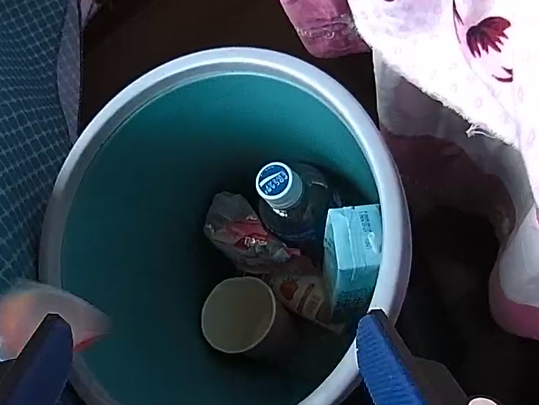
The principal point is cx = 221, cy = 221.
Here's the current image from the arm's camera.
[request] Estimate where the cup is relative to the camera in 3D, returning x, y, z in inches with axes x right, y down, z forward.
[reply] 1.0, 4.1, 15.4
